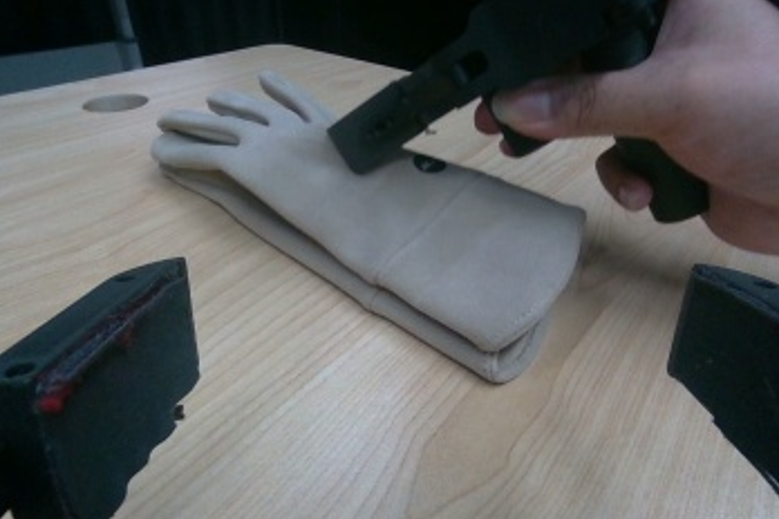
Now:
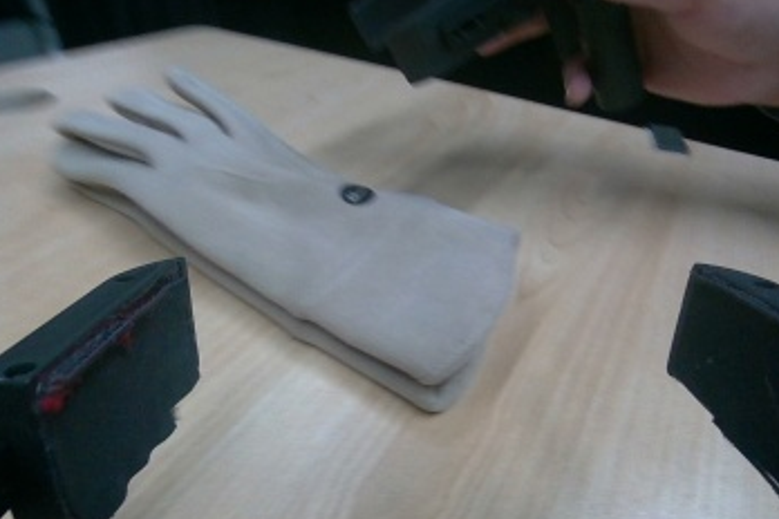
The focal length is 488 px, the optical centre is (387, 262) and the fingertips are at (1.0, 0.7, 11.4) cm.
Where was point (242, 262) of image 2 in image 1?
[323, 228]
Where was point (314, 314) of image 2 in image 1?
[386, 280]
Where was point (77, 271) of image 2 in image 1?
[172, 244]
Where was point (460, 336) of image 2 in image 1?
[521, 307]
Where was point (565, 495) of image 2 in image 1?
[624, 467]
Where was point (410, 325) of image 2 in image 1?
[474, 293]
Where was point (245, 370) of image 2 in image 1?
[321, 333]
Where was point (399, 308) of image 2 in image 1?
[464, 276]
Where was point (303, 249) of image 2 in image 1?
[377, 217]
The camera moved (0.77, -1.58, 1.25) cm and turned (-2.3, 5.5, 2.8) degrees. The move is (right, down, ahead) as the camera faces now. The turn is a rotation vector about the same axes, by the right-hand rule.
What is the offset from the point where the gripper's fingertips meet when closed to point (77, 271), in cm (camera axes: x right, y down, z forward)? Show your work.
Same point in image 1: (172, 244)
Lens distortion: small
Without the rotation = (172, 244) rotated by (2.3, -5.5, -2.8) degrees = (112, 235)
Shift in y = 235 - 271 = -36 px
Pixels from centre = 235 - 262 = -27 px
Depth = (focal length × move down - pixels from centre × move ahead) / shift = (488 × (-1.58) - (-27) × 1.25) / (-36) = (-771.04 - (-33.75)) / (-36) = -737.29 / (-36) = 20.5 cm
Right of the camera ≈ -13.2 cm
Down from the camera ≈ 0.4 cm
Offset = (right, down, depth) - fingertips = (-13.2, 0.4, 20.5) - (1.0, 0.7, 11.4) = (-14.2, -0.3, 9.1) cm
Between the fingers? no
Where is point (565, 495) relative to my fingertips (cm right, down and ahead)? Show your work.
Same point in image 1: (624, 467)
Lens distortion: small
Without the rotation = (624, 467) rotated by (2.3, -5.5, -2.8) degrees = (574, 427)
Shift in y = 427 - 495 = -68 px
Pixels from centre = 427 - 262 = 165 px
Depth = (focal length × move down - pixels from centre × move ahead) / shift = (488 × (-1.58) - 165 × 1.25) / (-68) = (-771.04 - 206.25) / (-68) = -977.29 / (-68) = 14.4 cm
Right of the camera = (x - centre x) × depth / focal length = (565 - 387) × 14.4 / 488 = 5.3 cm
Down from the camera = (y - centre y) × depth / focal length = (495 - 262) × 14.4 / 488 = 6.9 cm
Offset = (right, down, depth) - fingertips = (5.3, 6.9, 14.4) - (1.0, 0.7, 11.4) = (4.3, 6.2, 3.0) cm
Between the fingers? no
